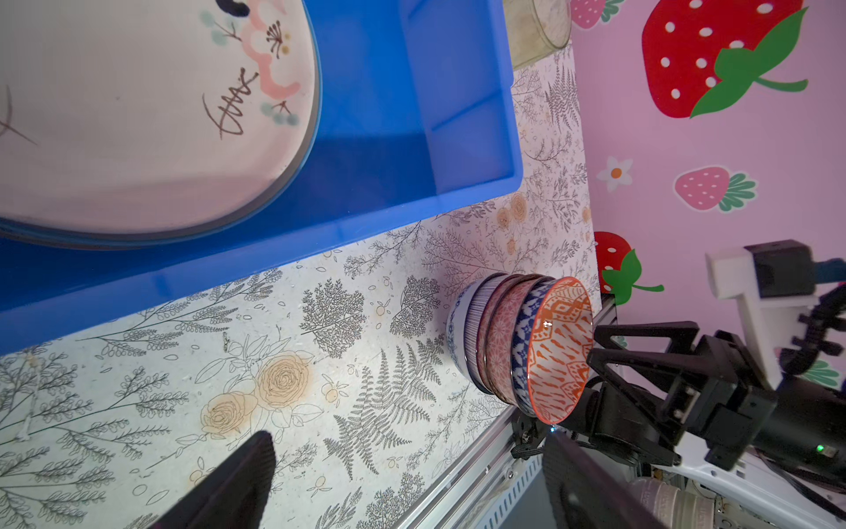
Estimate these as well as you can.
(1) Of the right or left border of the picture, which does the orange-patterned ceramic bowl seen at (x=562, y=331) sit nearer to?
Solution: right
(2) If you push the cream floral plate seen at (x=160, y=103) toward the centre of the photo, on which side of it are you, right or left?
Solution: left
